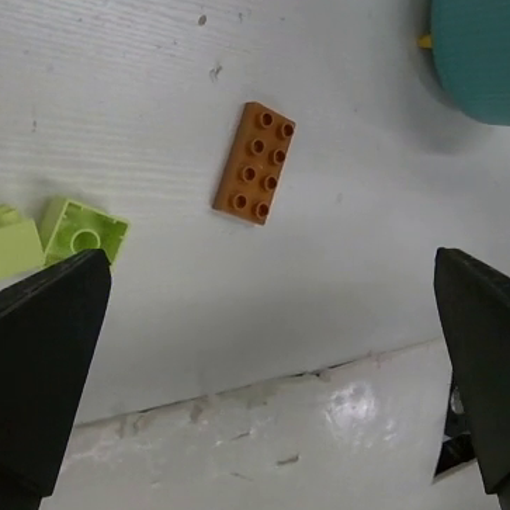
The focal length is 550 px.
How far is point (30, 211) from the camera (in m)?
0.243
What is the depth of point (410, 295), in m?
0.424
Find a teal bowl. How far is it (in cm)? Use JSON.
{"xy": [492, 13], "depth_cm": 33.9}
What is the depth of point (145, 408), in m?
0.289
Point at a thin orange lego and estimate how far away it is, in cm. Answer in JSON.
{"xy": [259, 153], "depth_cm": 30.4}
